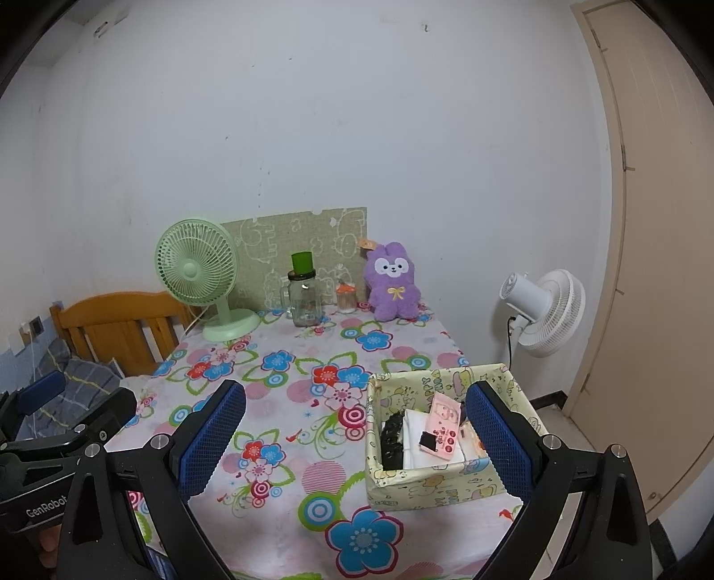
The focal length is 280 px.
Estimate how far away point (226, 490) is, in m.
0.276
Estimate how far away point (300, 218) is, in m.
0.738
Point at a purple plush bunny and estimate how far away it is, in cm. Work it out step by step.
Pixel: (392, 282)
Opposite edges: (368, 287), (414, 278)
Size in pixels = √((414 − 368)² + (287 − 278)²) = 47 px
Actual size ≈ 12.6 cm
Distance = focal length × actual size ÷ size in pixels = 280 × 12.6 ÷ 47 = 75.1 cm
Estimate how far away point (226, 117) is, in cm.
59.1
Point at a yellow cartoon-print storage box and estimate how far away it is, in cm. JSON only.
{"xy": [415, 486], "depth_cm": 21.7}
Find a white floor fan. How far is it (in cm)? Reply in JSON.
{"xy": [547, 312], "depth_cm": 66.7}
